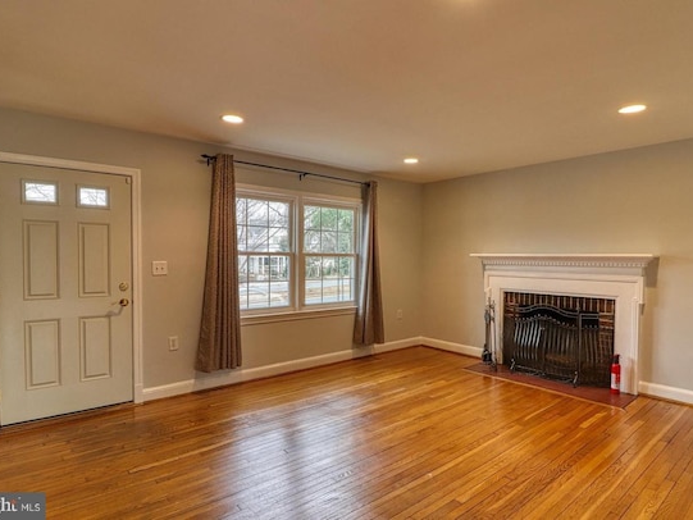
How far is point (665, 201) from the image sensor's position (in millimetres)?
3622

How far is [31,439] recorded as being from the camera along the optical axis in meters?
3.03

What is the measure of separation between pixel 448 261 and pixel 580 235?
173cm

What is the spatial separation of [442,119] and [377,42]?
1.24 meters

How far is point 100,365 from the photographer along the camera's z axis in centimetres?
358

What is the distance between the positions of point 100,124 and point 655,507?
454 centimetres

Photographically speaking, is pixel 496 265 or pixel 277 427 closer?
pixel 277 427

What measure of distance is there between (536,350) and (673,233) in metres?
1.75

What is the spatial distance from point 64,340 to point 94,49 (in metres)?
2.27

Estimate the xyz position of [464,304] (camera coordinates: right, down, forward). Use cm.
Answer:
(155, 58, 537)

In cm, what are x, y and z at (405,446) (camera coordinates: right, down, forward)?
(40, 126, 281)

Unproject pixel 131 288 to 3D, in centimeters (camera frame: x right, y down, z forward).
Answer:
(-183, 25, 370)

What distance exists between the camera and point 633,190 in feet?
12.5

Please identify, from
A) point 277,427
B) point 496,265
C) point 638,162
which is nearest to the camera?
point 277,427

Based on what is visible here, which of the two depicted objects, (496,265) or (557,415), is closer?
(557,415)

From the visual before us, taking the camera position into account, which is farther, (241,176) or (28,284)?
(241,176)

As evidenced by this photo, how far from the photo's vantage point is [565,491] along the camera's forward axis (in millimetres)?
2244

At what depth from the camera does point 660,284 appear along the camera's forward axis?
12.0ft

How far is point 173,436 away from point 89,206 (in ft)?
6.32

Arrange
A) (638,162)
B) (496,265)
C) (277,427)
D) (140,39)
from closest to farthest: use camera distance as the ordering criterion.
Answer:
(140,39), (277,427), (638,162), (496,265)

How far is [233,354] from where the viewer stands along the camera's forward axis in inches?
161

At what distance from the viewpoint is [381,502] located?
7.18ft

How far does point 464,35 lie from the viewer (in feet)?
6.41
